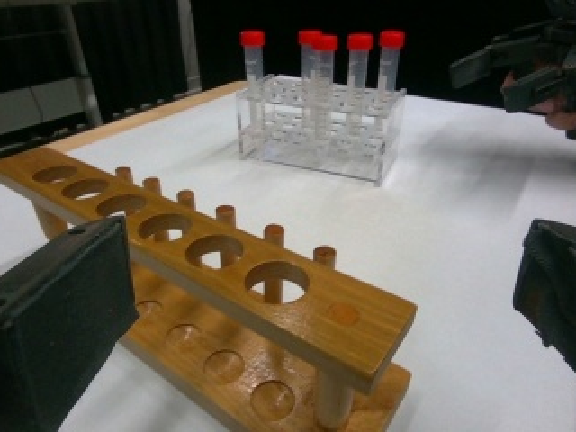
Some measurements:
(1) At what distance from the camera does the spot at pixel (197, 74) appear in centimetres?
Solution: 285.2
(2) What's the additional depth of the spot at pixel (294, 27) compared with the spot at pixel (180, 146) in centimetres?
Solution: 75.6
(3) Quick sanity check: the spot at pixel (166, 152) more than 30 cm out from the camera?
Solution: yes
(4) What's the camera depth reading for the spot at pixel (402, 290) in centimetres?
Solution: 25.6
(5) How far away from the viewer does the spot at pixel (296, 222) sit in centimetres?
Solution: 32.6
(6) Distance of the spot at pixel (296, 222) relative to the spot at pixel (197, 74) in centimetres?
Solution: 281.2
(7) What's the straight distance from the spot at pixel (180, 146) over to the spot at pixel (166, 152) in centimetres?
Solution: 2.1
